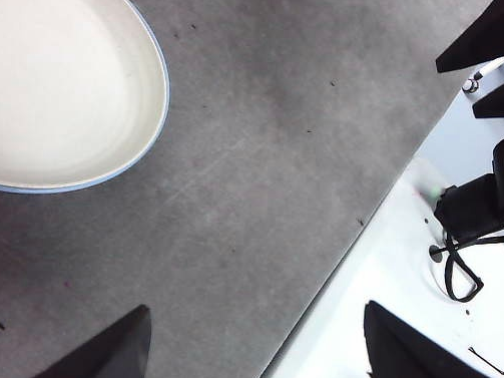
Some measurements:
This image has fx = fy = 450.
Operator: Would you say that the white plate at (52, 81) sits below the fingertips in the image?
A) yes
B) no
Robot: B
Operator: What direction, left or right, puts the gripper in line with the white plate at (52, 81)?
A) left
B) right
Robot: A
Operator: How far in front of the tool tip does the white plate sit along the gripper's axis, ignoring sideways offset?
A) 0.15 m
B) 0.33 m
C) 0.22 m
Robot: C
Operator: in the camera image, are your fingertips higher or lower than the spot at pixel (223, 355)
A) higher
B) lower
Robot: A
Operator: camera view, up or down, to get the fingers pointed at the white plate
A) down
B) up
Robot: B
